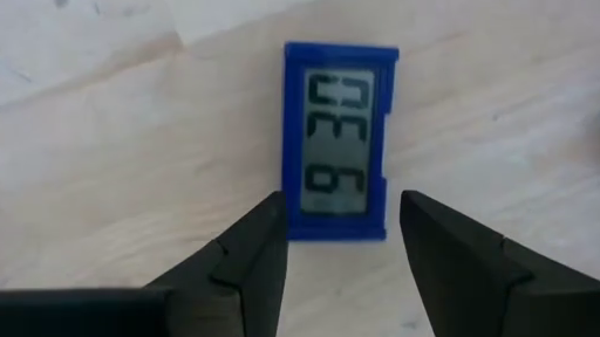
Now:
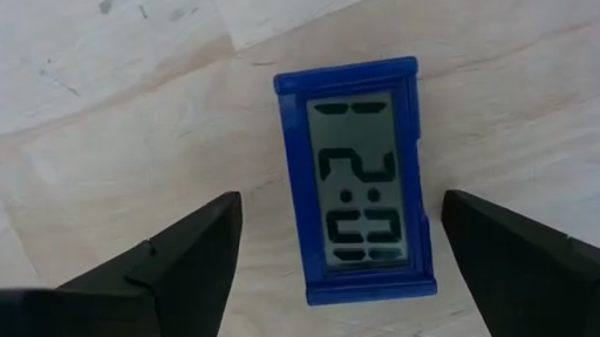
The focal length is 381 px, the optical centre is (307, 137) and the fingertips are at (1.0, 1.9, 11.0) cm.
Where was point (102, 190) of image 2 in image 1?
[50, 170]
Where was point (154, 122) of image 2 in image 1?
[104, 108]
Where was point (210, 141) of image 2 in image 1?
[158, 125]
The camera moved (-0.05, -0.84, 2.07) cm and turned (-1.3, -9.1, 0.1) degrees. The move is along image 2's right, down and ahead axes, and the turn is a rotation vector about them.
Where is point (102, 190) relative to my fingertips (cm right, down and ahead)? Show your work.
In image 1: (50, 170)
Lens distortion: small
With the camera's turn undone = (50, 170) rotated by (1.3, 9.1, -0.1) degrees = (131, 159)
Shift in y = 159 - 190 = -31 px
Pixels from centre = 159 - 137 = 22 px
Depth = (focal length * move down - pixels from centre * move ahead) / shift = (381 * (-0.84) - 22 * 2.07) / (-31) = (-320.04 - 45.54) / (-31) = -365.58 / (-31) = 11.8 cm
Right of the camera = (x - centre x) * depth / focal length = (102 - 307) * 11.8 / 381 = -6.3 cm
Down from the camera = (y - centre y) * depth / focal length = (190 - 137) * 11.8 / 381 = 1.6 cm
From the fingertips = (right, down, depth) - fingertips = (-6.3, 1.6, 11.8) - (1.0, 1.9, 11.0) = (-7.3, -0.3, 0.8) cm
If I closed now, would that point be between the fingertips? no
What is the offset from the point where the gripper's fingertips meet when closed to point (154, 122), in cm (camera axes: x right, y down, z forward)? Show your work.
In image 1: (104, 108)
Lens distortion: small
With the camera's turn undone = (104, 108) rotated by (1.3, 9.1, -0.1) degrees = (176, 102)
Shift in x = 176 - 154 = 22 px
Pixels from centre = 176 - 307 = -131 px
Depth = (focal length * move right - pixels from centre * move ahead) / shift = (381 * (-0.05) - (-131) * 2.07) / 22 = (-19.05 - (-271.17)) / 22 = 252.12 / 22 = 11.5 cm
Right of the camera = (x - centre x) * depth / focal length = (154 - 307) * 11.5 / 381 = -4.6 cm
Down from the camera = (y - centre y) * depth / focal length = (122 - 137) * 11.5 / 381 = -0.5 cm
From the fingertips = (right, down, depth) - fingertips = (-4.6, -0.5, 11.5) - (1.0, 1.9, 11.0) = (-5.6, -2.4, 0.5) cm
If I closed now, would that point be between the fingertips? no
